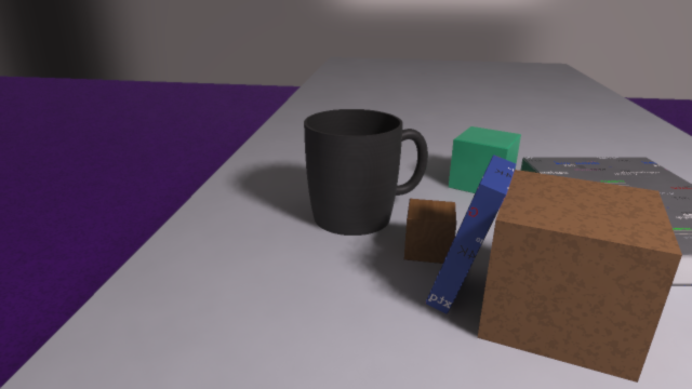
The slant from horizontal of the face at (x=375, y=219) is 81 deg.
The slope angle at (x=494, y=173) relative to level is 15 deg.
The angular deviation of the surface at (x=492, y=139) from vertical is 89 deg.
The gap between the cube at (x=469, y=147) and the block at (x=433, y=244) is 0.11 m.
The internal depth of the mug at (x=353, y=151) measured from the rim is 0.09 m.
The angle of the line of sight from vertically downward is 65 deg.
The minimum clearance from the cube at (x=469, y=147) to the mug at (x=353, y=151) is 0.06 m.
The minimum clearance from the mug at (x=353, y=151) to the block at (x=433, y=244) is 0.02 m.
